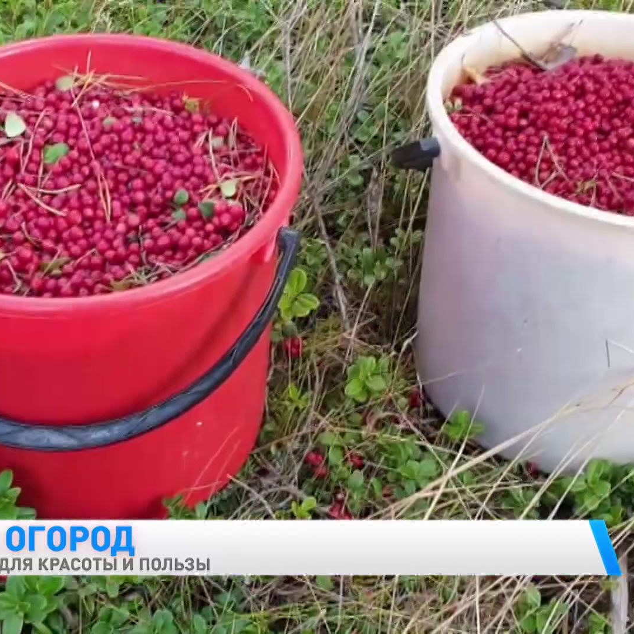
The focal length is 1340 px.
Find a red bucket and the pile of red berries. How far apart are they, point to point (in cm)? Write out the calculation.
Red bucket: at (90, 353), depth ≈ 78.5 cm
Pile of red berries: at (71, 189), depth ≈ 84.4 cm
Offset in the image plane ≈ 10.3 cm
Depth offset = 84.4 - 78.5 = 5.9 cm
Straight-line distance = sqrt(offset in the image plane^2 + depth offset^2) = sqrt(10.3^2 + 5.9^2) = 11.9 cm
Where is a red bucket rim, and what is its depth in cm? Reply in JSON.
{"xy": [53, 304], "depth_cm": 74.1}
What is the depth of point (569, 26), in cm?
100.1
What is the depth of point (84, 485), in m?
0.90
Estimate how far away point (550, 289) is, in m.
0.89
